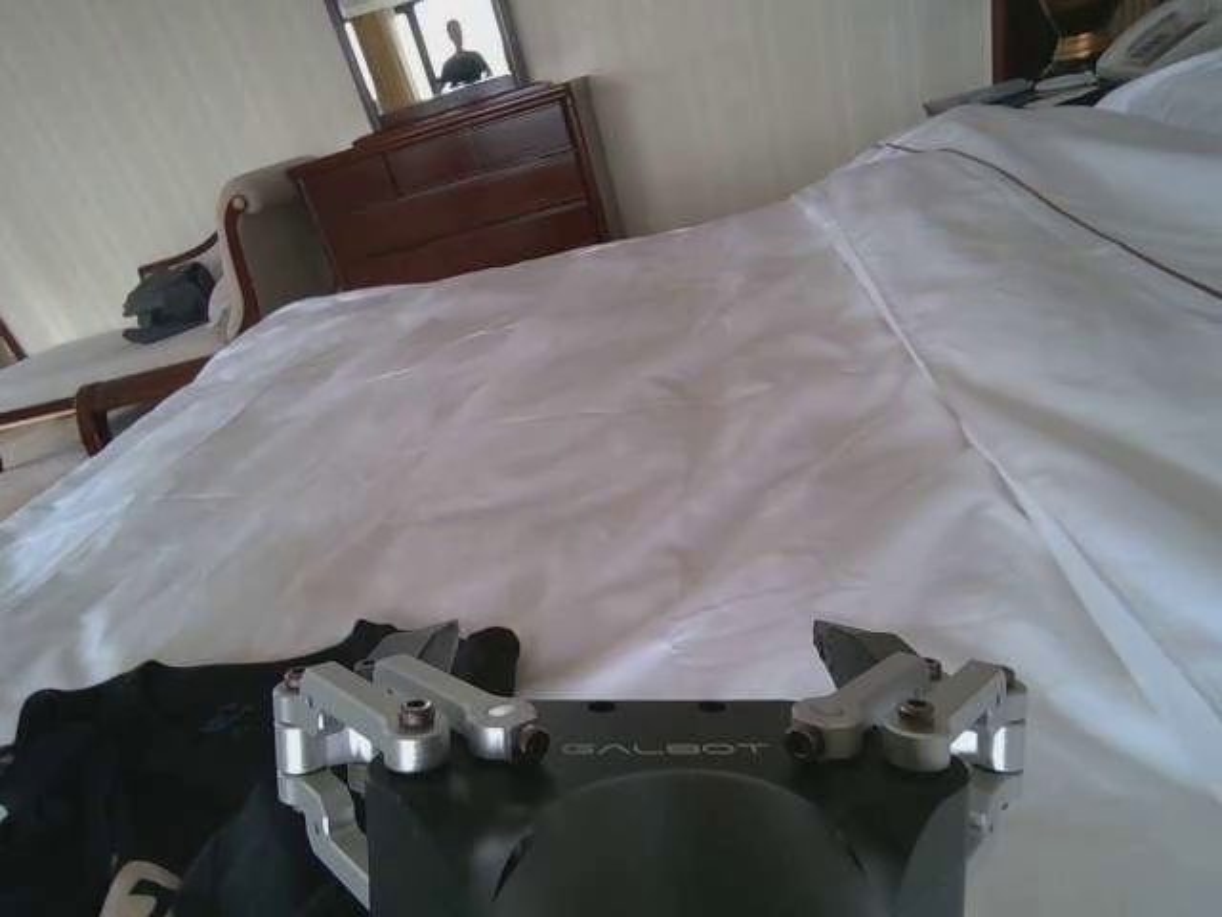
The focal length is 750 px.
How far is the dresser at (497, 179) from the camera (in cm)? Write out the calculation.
Real size ≈ 116.4 cm
Edges: (317, 224), (600, 154)
Size in pixels = √((600 − 317)² + (224 − 154)²) = 292 px
Distance = focal length × real size / size in pixels = 750 × 116.4 / 292 = 299.0 cm
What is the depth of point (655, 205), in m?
3.287
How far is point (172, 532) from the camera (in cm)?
76.8
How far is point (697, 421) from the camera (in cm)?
68.9
